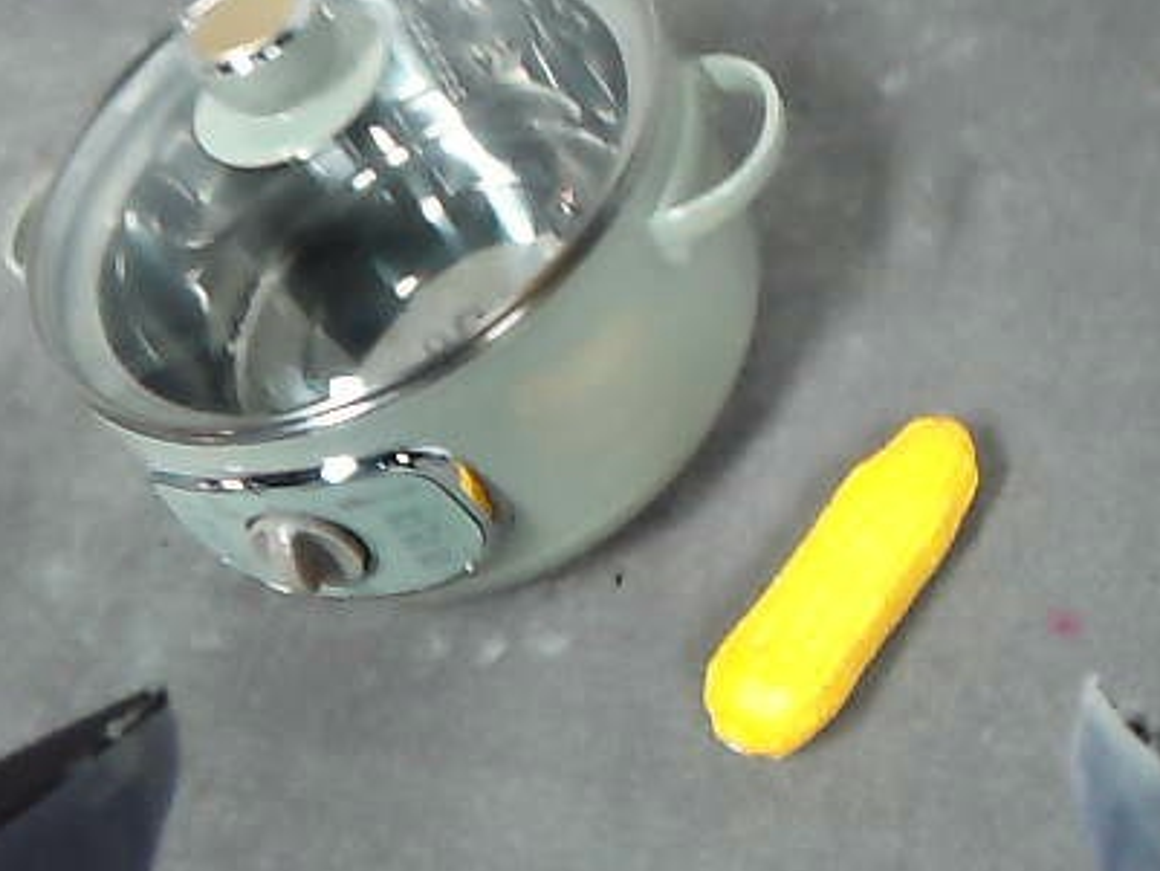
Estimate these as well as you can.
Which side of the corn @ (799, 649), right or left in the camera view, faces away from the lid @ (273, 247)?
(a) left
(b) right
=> b
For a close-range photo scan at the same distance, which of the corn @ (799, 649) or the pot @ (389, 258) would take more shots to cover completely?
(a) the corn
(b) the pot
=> b
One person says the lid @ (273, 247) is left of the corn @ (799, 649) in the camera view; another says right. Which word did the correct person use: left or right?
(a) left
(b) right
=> a
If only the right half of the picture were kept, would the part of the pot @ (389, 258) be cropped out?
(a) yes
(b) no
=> a
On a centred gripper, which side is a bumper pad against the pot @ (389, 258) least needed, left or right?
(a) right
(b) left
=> a
